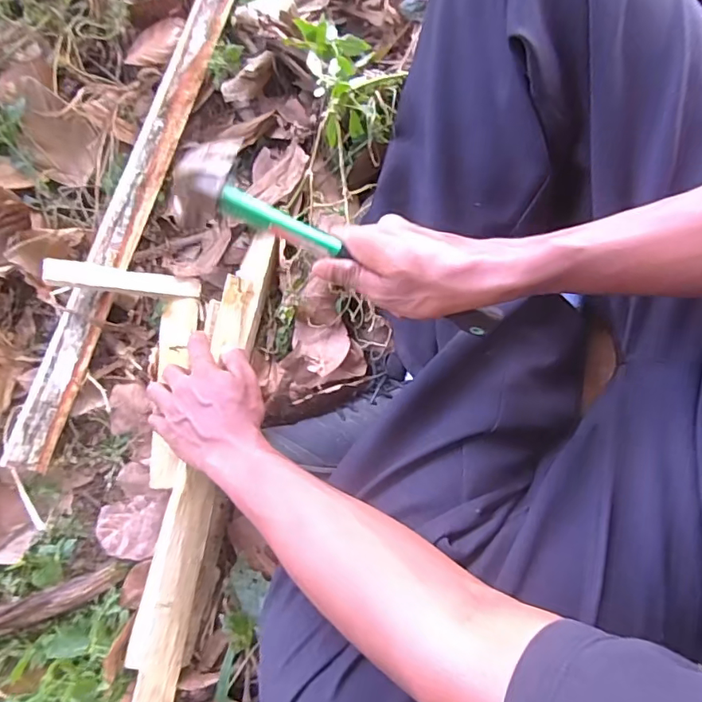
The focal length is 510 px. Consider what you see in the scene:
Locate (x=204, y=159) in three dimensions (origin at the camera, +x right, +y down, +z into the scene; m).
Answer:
(-0.094, -0.122, 0.326)

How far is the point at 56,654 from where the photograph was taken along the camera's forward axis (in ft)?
1.588

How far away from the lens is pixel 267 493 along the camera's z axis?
36.2cm

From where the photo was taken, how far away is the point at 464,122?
0.426m

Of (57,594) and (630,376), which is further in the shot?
(57,594)

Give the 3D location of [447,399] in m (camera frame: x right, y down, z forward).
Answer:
(0.082, 0.041, 0.430)

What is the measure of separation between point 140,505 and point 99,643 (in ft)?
0.410

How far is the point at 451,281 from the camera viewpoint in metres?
0.348

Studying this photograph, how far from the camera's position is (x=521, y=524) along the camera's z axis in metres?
0.369

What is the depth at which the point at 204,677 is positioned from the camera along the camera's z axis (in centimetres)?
46.2

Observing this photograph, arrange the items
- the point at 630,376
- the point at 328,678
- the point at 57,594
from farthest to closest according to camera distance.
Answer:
the point at 57,594 → the point at 630,376 → the point at 328,678

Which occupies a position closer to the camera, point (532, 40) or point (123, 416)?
point (532, 40)

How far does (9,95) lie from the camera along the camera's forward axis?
55.8 cm

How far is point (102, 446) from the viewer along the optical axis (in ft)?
1.773

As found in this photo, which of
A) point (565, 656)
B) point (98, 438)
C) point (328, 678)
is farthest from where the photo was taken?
point (98, 438)

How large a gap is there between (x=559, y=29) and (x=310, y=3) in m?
0.338

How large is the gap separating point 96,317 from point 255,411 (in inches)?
8.70

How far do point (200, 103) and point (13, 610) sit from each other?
0.575 m

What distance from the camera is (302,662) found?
12.34 inches

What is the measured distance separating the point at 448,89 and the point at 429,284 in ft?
0.630

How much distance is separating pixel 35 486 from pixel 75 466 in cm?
4.2

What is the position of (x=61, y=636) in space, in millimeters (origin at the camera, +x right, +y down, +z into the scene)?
(-280, 276, 494)
